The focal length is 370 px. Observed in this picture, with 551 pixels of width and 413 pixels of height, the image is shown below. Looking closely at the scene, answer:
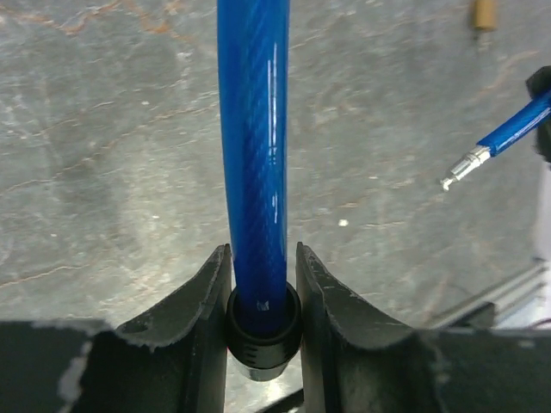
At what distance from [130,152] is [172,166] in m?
0.027

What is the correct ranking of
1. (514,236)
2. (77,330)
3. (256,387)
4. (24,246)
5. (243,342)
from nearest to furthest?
(77,330) → (243,342) → (24,246) → (256,387) → (514,236)

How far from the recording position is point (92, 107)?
205 millimetres

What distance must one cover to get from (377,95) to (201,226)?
204 millimetres

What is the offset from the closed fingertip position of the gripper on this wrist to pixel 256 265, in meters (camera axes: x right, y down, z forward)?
(0.000, -0.006, -0.066)

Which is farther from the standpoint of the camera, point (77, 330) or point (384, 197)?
point (384, 197)

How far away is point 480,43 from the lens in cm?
43.3

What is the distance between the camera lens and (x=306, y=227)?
31.5cm

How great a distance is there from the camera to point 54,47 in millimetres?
191

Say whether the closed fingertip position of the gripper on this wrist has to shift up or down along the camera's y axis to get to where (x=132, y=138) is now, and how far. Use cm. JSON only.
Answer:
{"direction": "up", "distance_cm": 5.9}

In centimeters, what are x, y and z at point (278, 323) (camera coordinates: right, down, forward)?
(0.1, 3.1, 9.7)

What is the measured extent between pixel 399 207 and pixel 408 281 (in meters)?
0.091

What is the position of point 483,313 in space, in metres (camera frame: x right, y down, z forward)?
(0.298, 0.154, 0.534)

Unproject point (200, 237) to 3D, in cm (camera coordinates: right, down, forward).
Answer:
(-5.2, 2.1, 25.7)

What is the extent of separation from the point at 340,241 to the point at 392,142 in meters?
0.111

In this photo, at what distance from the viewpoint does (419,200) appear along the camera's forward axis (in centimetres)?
40.8

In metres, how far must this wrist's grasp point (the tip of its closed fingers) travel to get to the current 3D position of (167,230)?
0.115

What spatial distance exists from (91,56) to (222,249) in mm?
142

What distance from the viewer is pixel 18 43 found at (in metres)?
0.182

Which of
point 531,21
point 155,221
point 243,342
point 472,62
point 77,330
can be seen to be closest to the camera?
point 77,330

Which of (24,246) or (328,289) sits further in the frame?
(24,246)

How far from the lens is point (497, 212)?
52.7 cm

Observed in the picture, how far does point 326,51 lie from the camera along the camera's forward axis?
298 millimetres

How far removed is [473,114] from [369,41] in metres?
0.199

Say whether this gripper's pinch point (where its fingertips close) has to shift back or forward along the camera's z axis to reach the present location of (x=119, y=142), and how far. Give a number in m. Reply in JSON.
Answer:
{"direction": "forward", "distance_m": 0.067}

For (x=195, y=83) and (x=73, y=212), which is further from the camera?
(x=195, y=83)

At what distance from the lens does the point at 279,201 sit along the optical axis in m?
0.075
